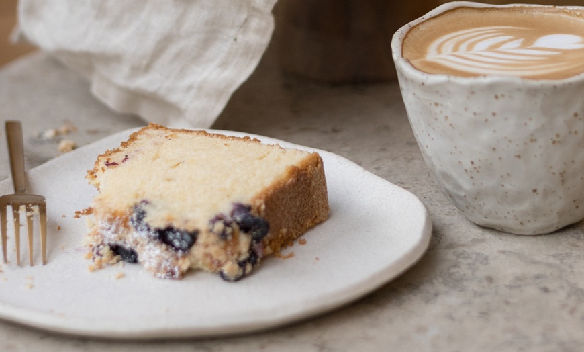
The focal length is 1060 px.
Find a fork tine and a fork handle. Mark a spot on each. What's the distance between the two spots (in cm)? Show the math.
Fork tine: pixel (30, 230), depth: about 45.4 cm
Fork handle: pixel (16, 155), depth: about 51.3 cm
Gap across the image: about 4.0 cm
Depth gap = 51.3 - 45.4 = 5.9 cm
Total distance = sqrt(gap across the image^2 + depth gap^2) = sqrt(4.0^2 + 5.9^2) = 7.1 cm
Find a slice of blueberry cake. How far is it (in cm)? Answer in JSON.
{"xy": [201, 202], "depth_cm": 43.5}
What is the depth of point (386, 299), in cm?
42.6
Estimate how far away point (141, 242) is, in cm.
43.8
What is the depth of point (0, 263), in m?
0.450
